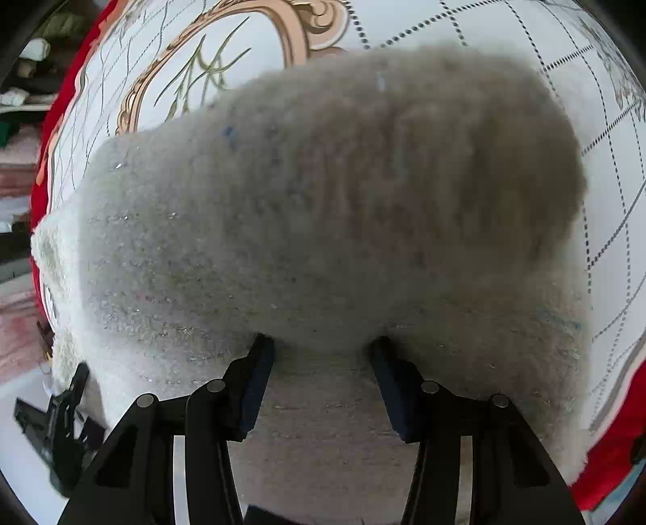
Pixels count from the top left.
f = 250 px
Question: Depth reading at point (456, 364), in m? Reply in plain English.
Answer: 0.102m.

Question: Depth reading at point (482, 447), in m? Reply in plain English.
Answer: 0.049m.

Question: Depth reading at point (438, 322), in m? Reply in plain English.
Answer: 0.105m.

Question: Depth reading at point (416, 414), in m? Reply in plain English.
Answer: 0.065m.

Question: Depth reading at point (428, 322), in m? Reply in plain English.
Answer: 0.106m.

Question: Depth reading at point (183, 413), in m? Reply in plain English.
Answer: 0.057m.

Question: Roughly how far is point (438, 322) from point (428, 322) in the actual scene, in m? Reply in plain English.
Answer: Close to 0.005m.

